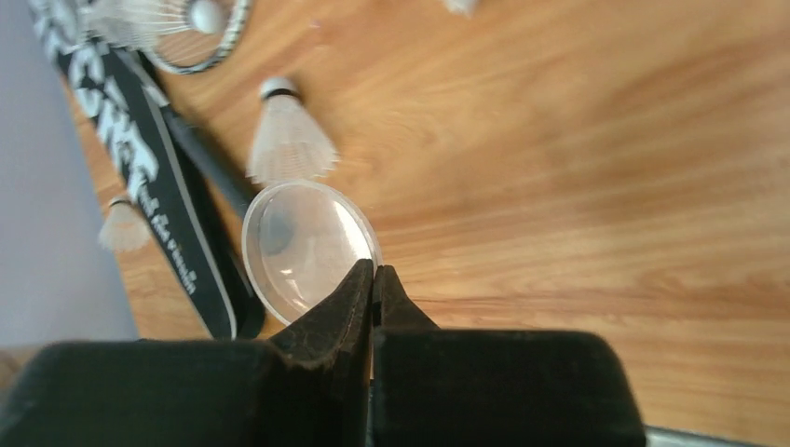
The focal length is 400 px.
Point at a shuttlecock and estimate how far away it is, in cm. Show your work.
Position in the image: (294, 154)
Edge pixels: (258, 128), (331, 141)
Span in pixels = sqrt((331 - 258)^2 + (141 - 128)^2) = 74 px
Physical span ≈ 5.2 cm
Depth = focal length * physical span / span in pixels = 400 * 5.2 / 74 = 28.1 cm
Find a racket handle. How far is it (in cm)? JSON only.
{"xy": [212, 163], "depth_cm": 37.2}
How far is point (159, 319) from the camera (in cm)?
62.2
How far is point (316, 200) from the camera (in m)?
0.172
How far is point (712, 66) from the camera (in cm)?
15.6
